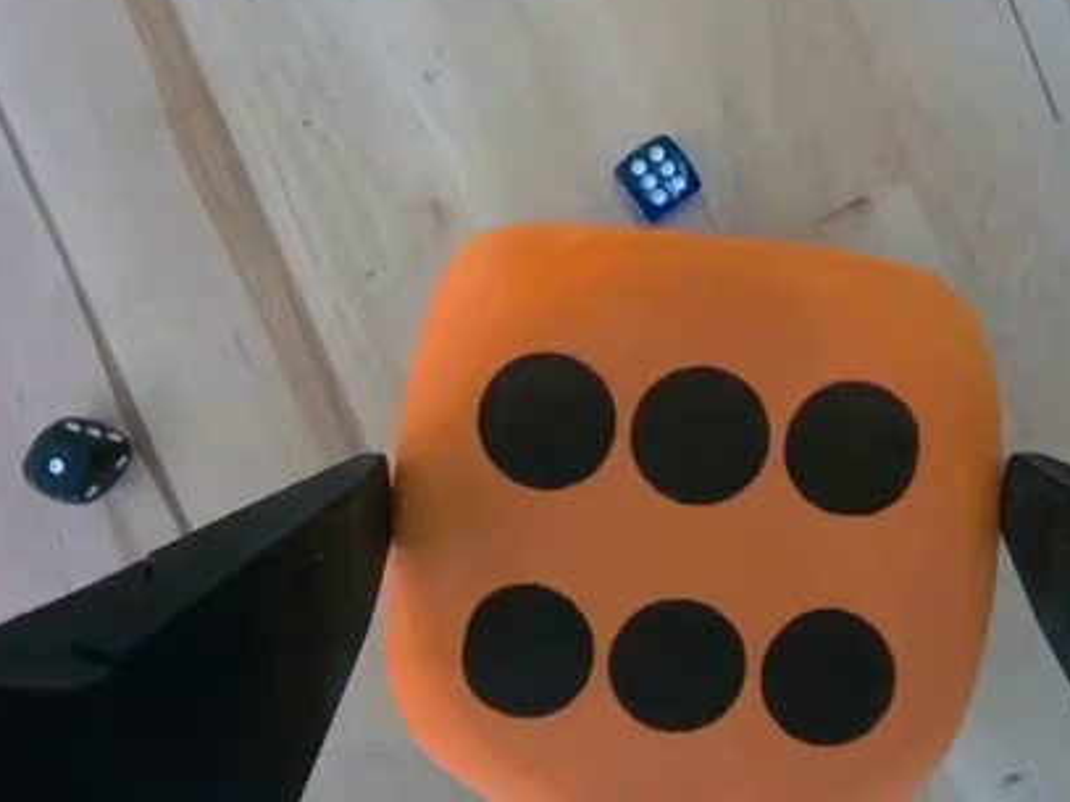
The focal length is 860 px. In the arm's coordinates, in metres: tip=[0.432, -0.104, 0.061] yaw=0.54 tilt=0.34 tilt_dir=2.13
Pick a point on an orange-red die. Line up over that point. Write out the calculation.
Orange-red die: at (697, 556)
Spot straight below the gripper: (703, 485)
Offset right in the image ~ -0.001 m
Offset up in the image ~ -0.008 m
Image right, in the arm's axes = (cos(yaw), sin(yaw)) = (cos(0.54), sin(0.54)) = (0.858, 0.514)
Image up, in the arm's axes = (-sin(yaw), cos(yaw)) = (-0.514, 0.858)
Move = offset right * image right + offset up * image up = -0.001 * (0.858, 0.514) + (-0.008) * (-0.514, 0.858) = (0.003, -0.007) m
New position = tip + move = (0.432, -0.104) + (0.003, -0.007) = (0.435, -0.111) m
Distance to move = sqrt(0.003**2 + (-0.007)**2) = 0.008 m
Lined up already (within 0.02 m)? 0.008 < 0.02, so yes
